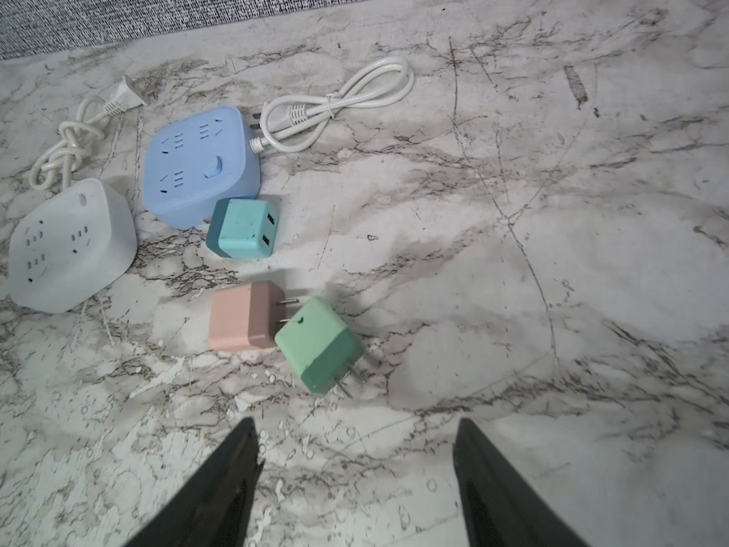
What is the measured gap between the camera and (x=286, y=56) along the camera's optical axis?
33.1 centimetres

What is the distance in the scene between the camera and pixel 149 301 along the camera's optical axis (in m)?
0.256

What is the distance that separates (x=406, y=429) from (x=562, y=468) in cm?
8.5

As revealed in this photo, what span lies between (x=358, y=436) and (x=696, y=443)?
0.588 ft

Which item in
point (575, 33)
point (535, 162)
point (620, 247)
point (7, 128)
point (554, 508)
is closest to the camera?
point (554, 508)

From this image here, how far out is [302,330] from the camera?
0.641 feet

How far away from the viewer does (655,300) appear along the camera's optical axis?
19.0 cm

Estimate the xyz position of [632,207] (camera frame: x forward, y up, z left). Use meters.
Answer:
(0.210, 0.042, -0.182)

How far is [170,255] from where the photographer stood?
0.880 ft

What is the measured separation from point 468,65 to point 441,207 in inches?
5.67

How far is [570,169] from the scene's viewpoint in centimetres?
22.7

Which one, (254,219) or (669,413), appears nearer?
(669,413)

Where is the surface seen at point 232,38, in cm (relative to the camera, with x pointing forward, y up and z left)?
(36.1, 26.9, 16.2)

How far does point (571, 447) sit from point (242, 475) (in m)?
0.178

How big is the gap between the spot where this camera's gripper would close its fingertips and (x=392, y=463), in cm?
10.9

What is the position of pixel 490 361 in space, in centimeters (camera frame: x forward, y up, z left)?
(19.5, -5.1, -7.9)

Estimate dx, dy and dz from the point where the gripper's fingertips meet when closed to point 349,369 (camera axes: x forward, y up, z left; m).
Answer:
(0.111, -0.013, 0.007)

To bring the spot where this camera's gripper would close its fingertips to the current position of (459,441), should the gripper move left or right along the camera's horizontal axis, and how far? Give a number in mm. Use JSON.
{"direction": "right", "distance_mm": 32}

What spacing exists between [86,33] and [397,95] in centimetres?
51.1

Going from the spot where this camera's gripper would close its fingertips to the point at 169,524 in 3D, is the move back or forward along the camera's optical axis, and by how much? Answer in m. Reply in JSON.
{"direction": "back", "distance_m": 0.037}

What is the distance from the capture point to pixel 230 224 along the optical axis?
23.3 centimetres

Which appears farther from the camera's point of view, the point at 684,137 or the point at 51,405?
the point at 51,405

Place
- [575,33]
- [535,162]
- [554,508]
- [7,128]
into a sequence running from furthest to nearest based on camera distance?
[7,128], [575,33], [535,162], [554,508]

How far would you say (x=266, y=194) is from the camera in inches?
10.71

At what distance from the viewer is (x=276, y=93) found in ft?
1.033

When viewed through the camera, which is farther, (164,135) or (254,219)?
(164,135)

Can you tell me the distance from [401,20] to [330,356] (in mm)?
331
